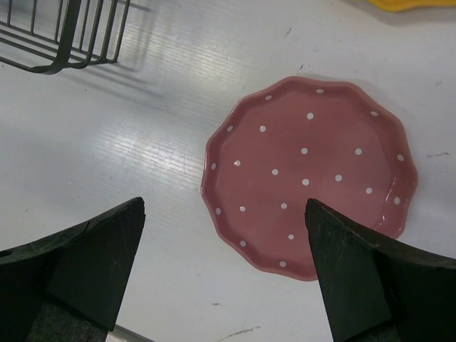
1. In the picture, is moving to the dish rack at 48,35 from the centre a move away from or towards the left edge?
Towards
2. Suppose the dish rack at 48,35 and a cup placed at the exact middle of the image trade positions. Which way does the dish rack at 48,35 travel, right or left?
Right
